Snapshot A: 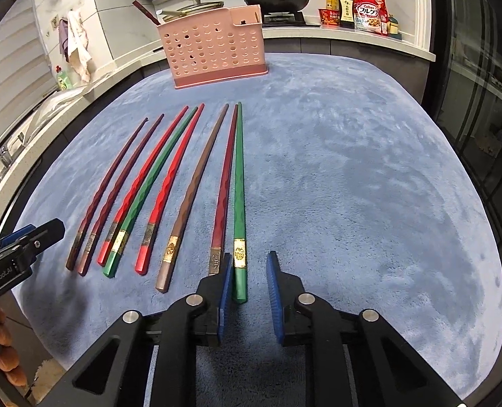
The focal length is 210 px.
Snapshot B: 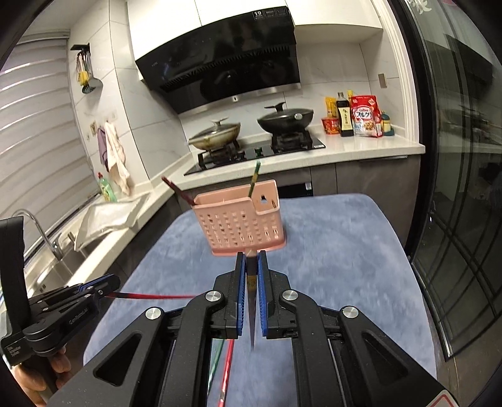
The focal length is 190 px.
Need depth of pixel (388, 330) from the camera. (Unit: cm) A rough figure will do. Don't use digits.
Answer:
Twenty-one centimetres.
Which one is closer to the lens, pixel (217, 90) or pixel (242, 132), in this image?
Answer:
Pixel (217, 90).
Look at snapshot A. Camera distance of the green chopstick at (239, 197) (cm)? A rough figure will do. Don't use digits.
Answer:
Sixteen centimetres.
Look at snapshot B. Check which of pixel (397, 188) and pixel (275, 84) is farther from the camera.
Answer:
Pixel (275, 84).
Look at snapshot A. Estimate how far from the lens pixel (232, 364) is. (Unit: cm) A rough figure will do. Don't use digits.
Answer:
Nine centimetres.
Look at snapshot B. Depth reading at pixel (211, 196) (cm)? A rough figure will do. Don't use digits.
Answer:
Forty-five centimetres.
